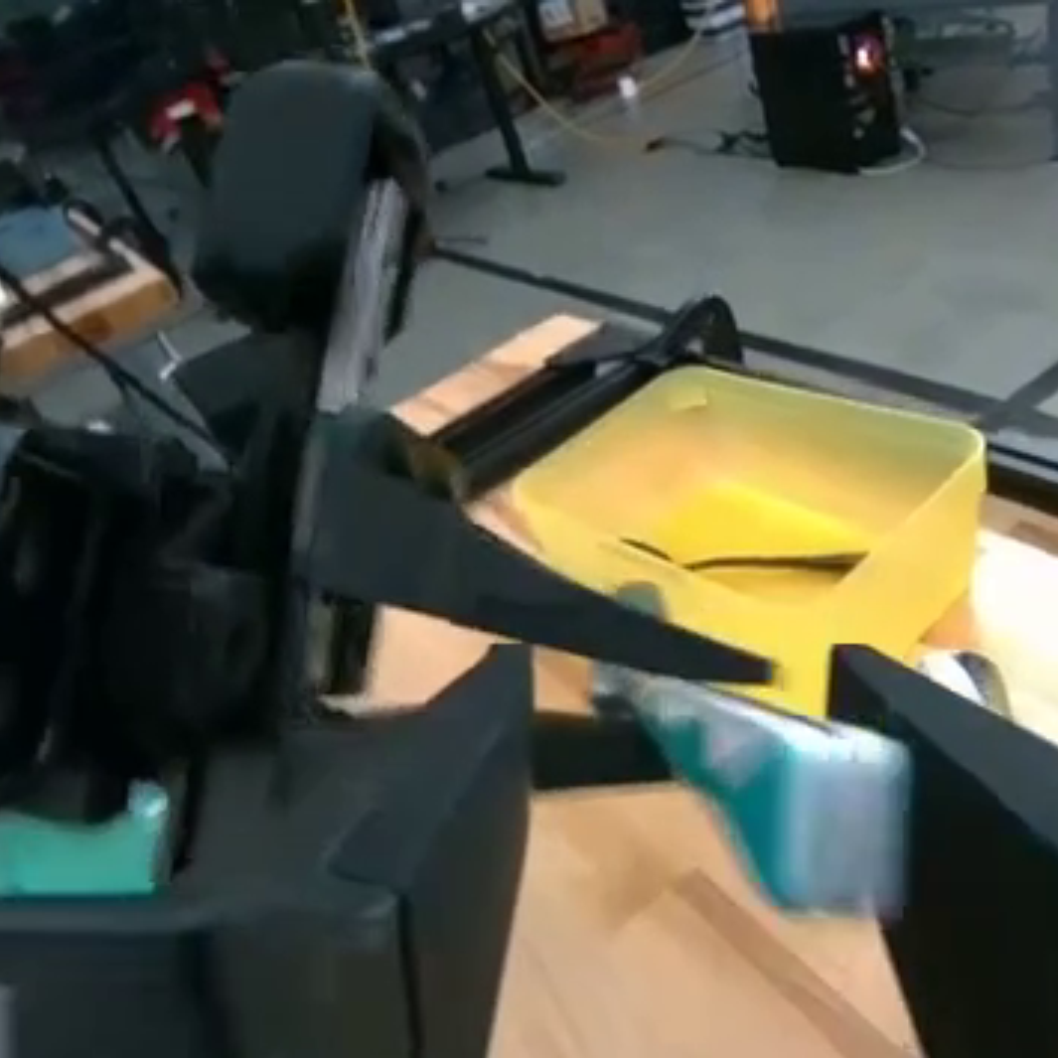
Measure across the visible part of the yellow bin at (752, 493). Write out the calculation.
Actual size ≈ 20.5 cm
Edge pixels: (514, 488), (965, 586)
Apparent size = √((965 - 514)² + (586 - 488)²) = 462 px
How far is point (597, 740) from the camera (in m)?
0.15
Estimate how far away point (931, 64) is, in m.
3.55
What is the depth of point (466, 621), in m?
0.16
